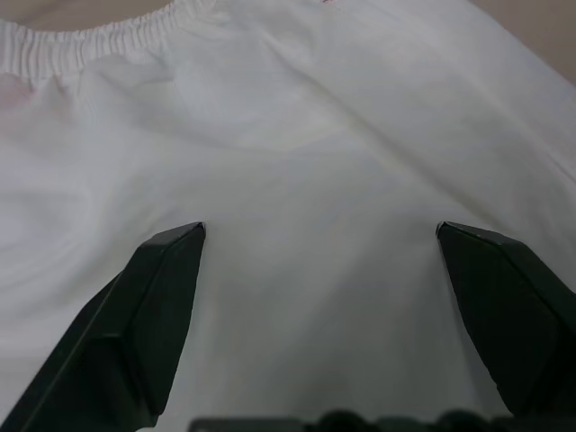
Hey, which is nearer the camera, point <384, 111> or point <172, 64>?
Point <384, 111>

What's the camera's distance to point <544, 144>? (Unit: meters)
0.099m

what is distance between point <394, 35> and point <328, 119>
(Unit: meters)
0.038m

What's the length of the vector from point <544, 144> to point <384, 111>? (Unit: meters)
0.046m

Which is at less depth: point <394, 35> or point <507, 198>?
Point <507, 198>

distance camera point <391, 44>
(Unit: meters)
0.119m

What's the camera's distance to point <328, 119>? (Unit: meters)
0.116m

what's the real distance point <391, 44> to point <172, 64>
(Unit: meters)
0.082m

